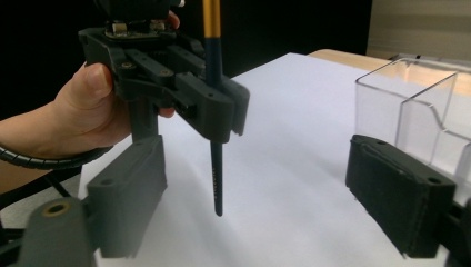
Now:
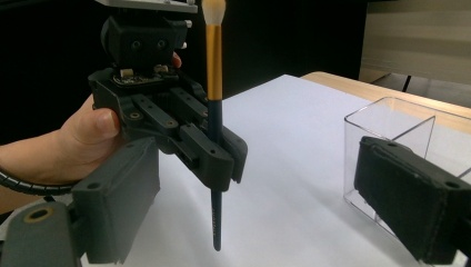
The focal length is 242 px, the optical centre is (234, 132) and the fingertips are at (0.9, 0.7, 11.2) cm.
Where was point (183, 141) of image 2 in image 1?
[179, 90]
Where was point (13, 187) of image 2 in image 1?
[11, 160]
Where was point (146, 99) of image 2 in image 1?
[140, 53]
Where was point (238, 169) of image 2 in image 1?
[239, 118]
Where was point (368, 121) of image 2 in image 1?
[381, 84]
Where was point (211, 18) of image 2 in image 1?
out of view
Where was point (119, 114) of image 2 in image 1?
[110, 66]
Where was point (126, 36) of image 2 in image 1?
out of view
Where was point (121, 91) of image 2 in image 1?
[113, 44]
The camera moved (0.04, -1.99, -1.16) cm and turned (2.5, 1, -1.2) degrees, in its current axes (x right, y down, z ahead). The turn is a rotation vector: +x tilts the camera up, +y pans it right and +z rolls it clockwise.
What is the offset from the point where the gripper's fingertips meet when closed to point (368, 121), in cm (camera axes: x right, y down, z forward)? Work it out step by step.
Match in image 1: (381, 84)
Lens distortion: small
With the camera's turn undone = (381, 84) rotated by (-2.5, -1, 1.2) degrees = (375, 98)
Shift in y = 98 - 121 = -23 px
Pixels from centre = 98 - 132 = -34 px
Depth = (focal length · move down - pixels from centre · move ahead) / shift = (242 · (-1.99) - (-34) · (-1.16)) / (-23) = (-481.58 - 39.44) / (-23) = -521.02 / (-23) = 22.7 cm
Right of the camera = (x - centre x) · depth / focal length = (368 - 234) · 22.7 / 242 = 12.6 cm
Down from the camera = (y - centre y) · depth / focal length = (121 - 132) · 22.7 / 242 = -1.0 cm
Offset = (right, down, depth) - fingertips = (12.6, -1.0, 22.7) - (0.9, 0.7, 11.2) = (11.7, -1.7, 11.5) cm
Between the fingers? no
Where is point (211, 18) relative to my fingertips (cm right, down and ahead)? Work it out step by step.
Match in image 1: out of view, so can't triangulate
Depth ≈ 10.3 cm
Right of the camera = (x - centre x) · depth / focal length = (211 - 234) · 10.3 / 242 = -1.0 cm
Down from the camera = (y - centre y) · depth / focal length = (18 - 132) · 10.3 / 242 = -4.9 cm
Offset = (right, down, depth) - fingertips = (-1.0, -4.9, 10.3) - (0.9, 0.7, 11.2) = (-1.9, -5.6, -0.9) cm
Between the fingers? no
